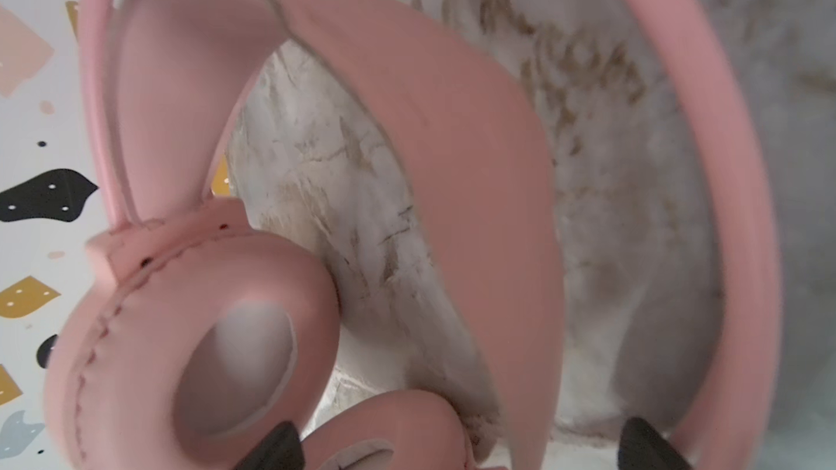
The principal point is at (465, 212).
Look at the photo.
Tell me where the pink headphones is, measured from the fingertips: x, y, z in millimetres, camera axes x right, y down, z forward. Answer: (-91, -32, 37)
If the gripper's fingertips are the origin and the axes are the camera's (x right, y down, z forward), what are the earcup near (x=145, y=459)'s coordinates in millimetres? Answer: (-98, 21, 28)
